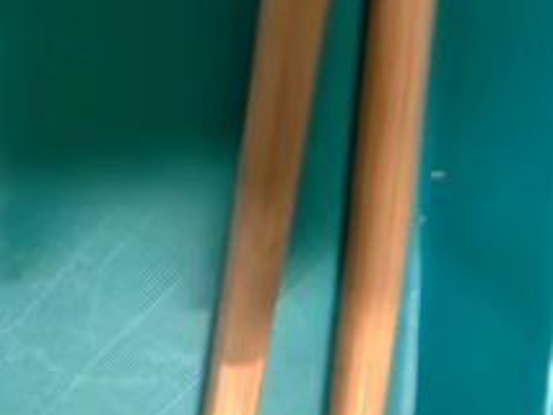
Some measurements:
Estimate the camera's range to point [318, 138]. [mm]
It's about 110 mm away.
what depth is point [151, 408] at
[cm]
It's roughly 12.4 cm from the lens.
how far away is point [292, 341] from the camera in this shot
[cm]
Looks like 12.1 cm.
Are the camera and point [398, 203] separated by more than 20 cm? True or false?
false
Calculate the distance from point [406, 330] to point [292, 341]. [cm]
It's about 1.5 cm.
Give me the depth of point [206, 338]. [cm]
I'd say 12.0 cm.
